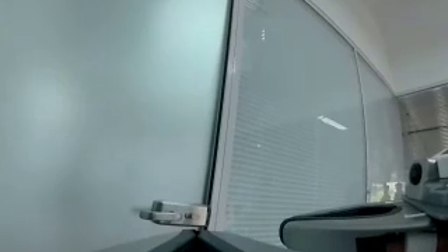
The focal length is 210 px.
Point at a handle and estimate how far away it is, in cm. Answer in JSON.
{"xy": [175, 216], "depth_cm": 59.4}
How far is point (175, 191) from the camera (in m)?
0.620
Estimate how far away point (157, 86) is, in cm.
64.1
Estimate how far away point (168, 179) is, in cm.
61.6
